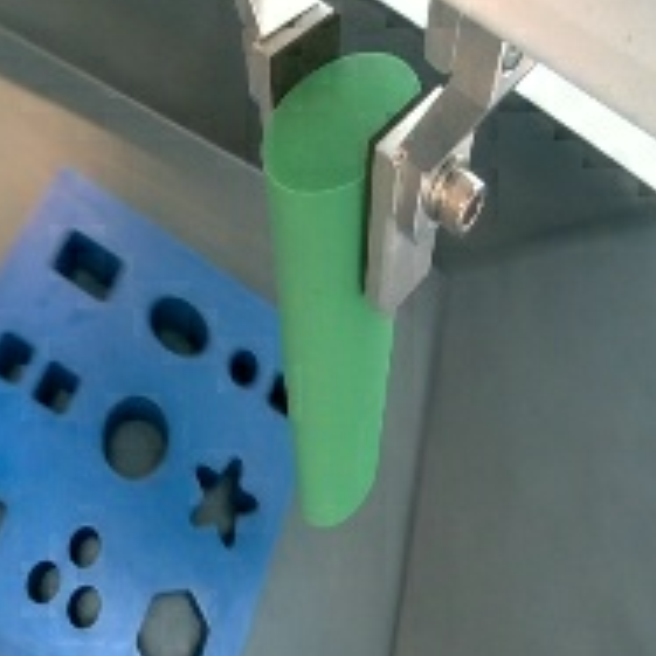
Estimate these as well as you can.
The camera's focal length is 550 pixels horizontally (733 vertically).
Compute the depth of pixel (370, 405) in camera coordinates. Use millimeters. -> roughly 179 mm
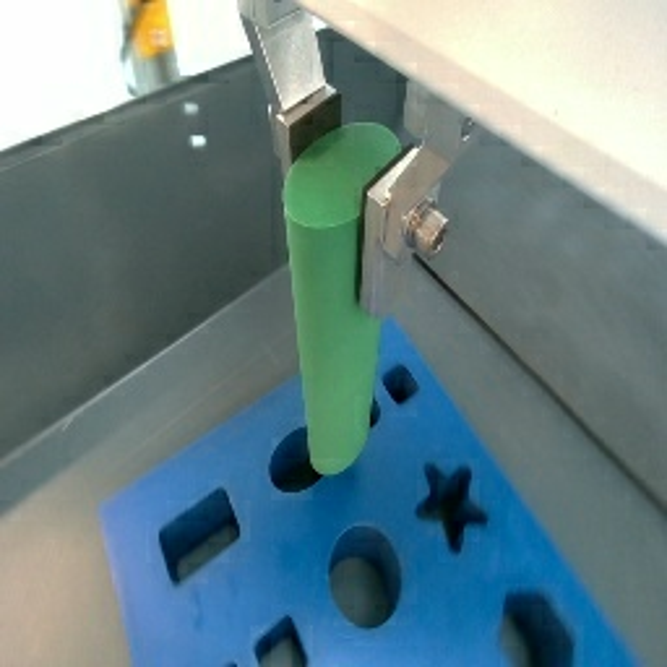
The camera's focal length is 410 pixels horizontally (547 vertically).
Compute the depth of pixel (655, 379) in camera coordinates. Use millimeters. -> roughly 317 mm
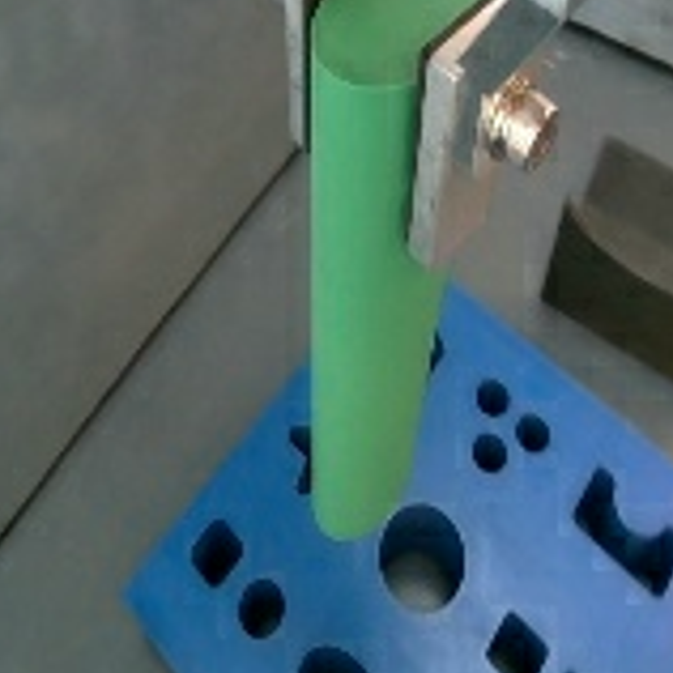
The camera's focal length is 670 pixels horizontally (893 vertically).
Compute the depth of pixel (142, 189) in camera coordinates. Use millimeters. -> roughly 458 mm
